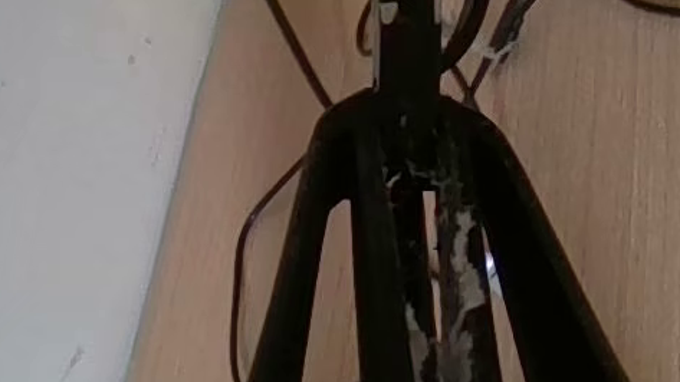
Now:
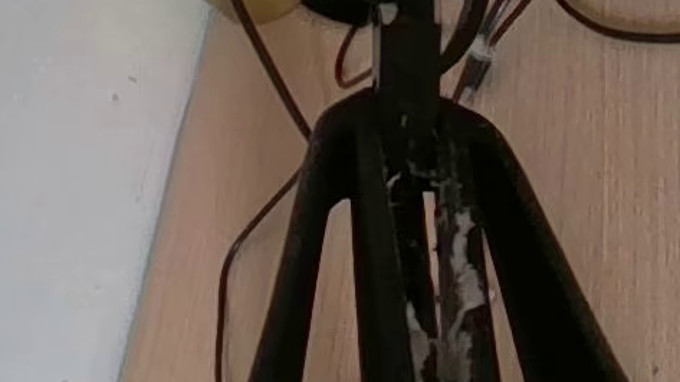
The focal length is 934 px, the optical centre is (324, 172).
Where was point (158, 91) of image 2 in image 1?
[175, 54]
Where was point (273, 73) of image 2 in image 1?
[291, 39]
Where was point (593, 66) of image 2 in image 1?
[625, 42]
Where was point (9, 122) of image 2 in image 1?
[22, 88]
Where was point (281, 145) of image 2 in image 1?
[298, 113]
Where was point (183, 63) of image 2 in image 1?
[200, 25]
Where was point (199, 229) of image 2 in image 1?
[215, 197]
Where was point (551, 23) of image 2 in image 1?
out of view
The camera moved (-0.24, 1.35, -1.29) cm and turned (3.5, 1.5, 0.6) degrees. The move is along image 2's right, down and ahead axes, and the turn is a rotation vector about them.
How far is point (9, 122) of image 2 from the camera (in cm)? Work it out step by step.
Match in image 1: (22, 88)
Lens distortion: small
Corrected for the turn = (22, 88) rotated by (-3.5, -1.5, -0.6) degrees = (-5, 148)
Disparity in y = 148 − 122 = 26 px
Pixels from centre = 148 − 172 = -24 px
Depth = (focal length × move down − pixels from centre × move ahead) ÷ disparity = (934 × 1.35 − (-24) × (-1.29)) ÷ 26 = (1260.9 − 30.96) ÷ 26 = 1229.94 ÷ 26 = 47.3 cm
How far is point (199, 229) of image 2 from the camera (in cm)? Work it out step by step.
Match in image 1: (215, 197)
Lens distortion: small
Corrected for the turn = (215, 197) rotated by (-3.5, -1.5, -0.6) degrees = (190, 256)
Disparity in y = 256 − 229 = 27 px
Pixels from centre = 256 − 172 = 84 px
Depth = (focal length × move down − pixels from centre × move ahead) ÷ disparity = (934 × 1.35 − 84 × (-1.29)) ÷ 27 = (1260.9 − (-108.36)) ÷ 27 = 1369.26 ÷ 27 = 50.7 cm
